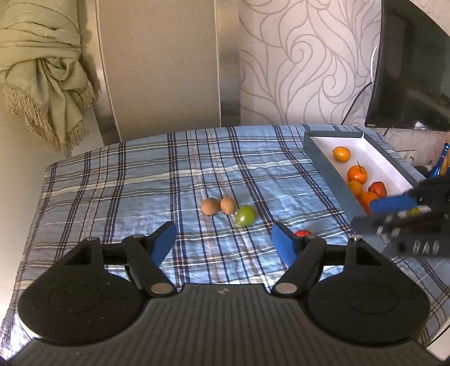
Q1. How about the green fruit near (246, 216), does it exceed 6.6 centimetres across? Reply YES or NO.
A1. NO

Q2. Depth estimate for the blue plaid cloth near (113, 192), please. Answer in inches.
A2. Its depth is about 13.3 inches.

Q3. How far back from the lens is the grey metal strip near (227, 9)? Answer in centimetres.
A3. It's 36.6 centimetres away.

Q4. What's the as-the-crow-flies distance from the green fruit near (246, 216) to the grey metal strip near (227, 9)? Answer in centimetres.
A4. That's roughly 44.2 centimetres.

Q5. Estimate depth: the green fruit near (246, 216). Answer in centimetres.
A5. It's 27.2 centimetres away.

